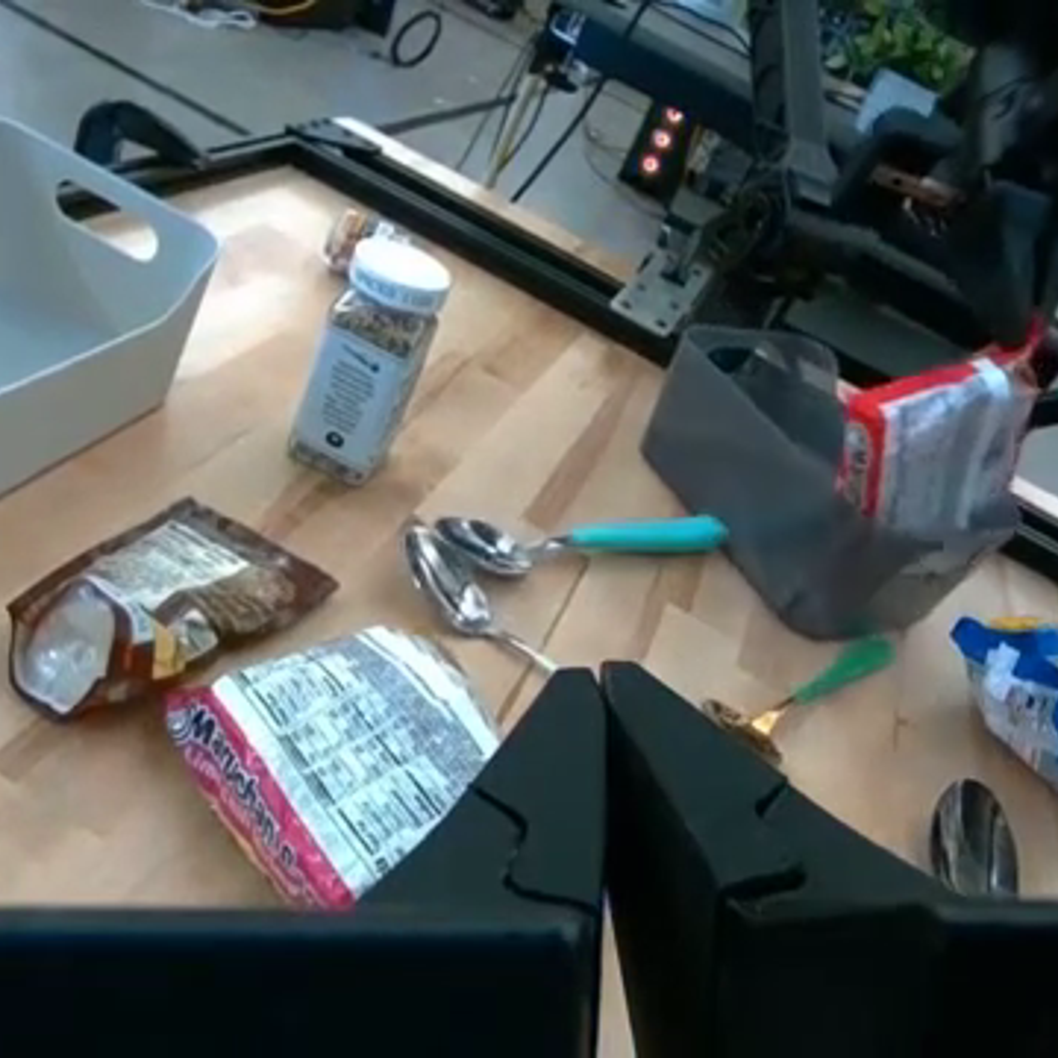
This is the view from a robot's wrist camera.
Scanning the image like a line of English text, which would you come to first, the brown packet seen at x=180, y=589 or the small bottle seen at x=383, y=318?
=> the brown packet
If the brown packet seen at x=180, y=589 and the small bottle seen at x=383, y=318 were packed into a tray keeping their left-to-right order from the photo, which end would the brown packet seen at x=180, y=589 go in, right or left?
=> left
